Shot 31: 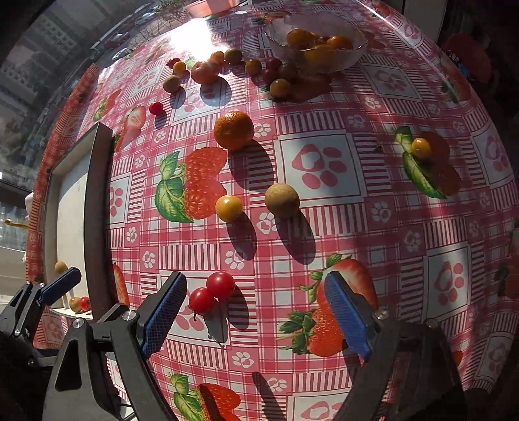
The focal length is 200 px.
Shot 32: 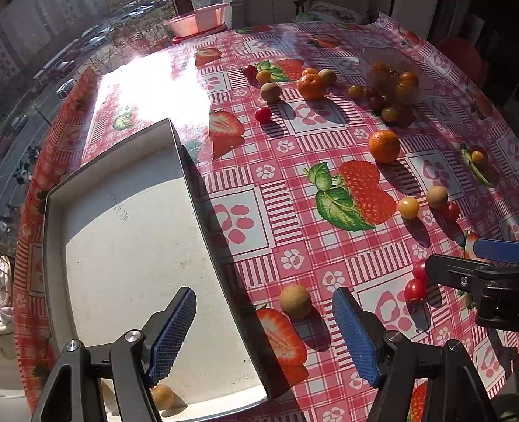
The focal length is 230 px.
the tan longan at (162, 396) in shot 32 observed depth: 13.2 cm.
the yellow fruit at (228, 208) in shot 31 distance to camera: 15.7 cm.
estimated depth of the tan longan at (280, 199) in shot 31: 14.5 cm.
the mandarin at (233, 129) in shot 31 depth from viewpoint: 15.8 cm.
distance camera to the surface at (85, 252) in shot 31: 17.3 cm.
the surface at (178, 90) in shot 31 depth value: 23.1 cm.
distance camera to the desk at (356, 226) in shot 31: 14.9 cm.
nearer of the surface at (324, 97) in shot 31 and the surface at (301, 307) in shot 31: The surface at (301, 307) in shot 31.
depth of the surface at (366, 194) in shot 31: 15.1 cm.
